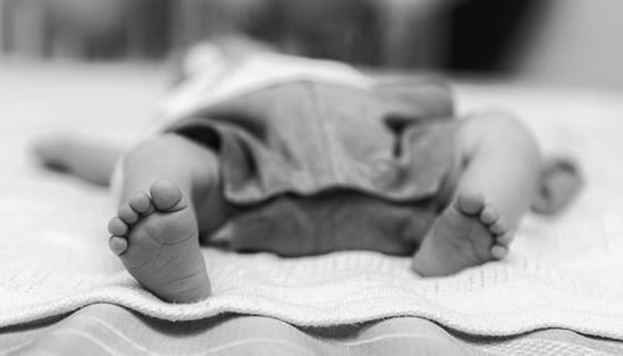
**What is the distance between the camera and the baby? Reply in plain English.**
From where the picture was taken, the baby is about 79.0 cm away.

